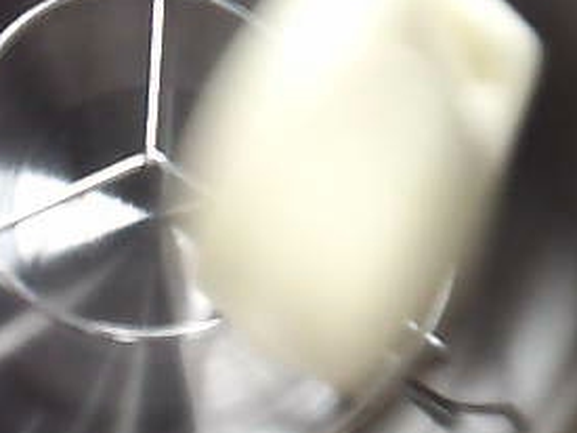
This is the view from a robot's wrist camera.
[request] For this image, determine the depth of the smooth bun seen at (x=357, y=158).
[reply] 12.2 cm
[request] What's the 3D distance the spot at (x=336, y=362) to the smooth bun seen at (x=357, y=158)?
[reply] 2.7 cm
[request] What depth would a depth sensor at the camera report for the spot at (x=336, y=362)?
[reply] 12.4 cm
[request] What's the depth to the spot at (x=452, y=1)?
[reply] 13.0 cm
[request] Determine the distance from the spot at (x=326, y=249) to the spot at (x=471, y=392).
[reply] 2.8 cm
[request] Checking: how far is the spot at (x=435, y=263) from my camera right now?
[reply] 12.2 cm
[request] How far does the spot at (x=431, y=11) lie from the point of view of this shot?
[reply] 13.0 cm
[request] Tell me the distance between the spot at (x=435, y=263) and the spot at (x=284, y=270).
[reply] 2.0 cm
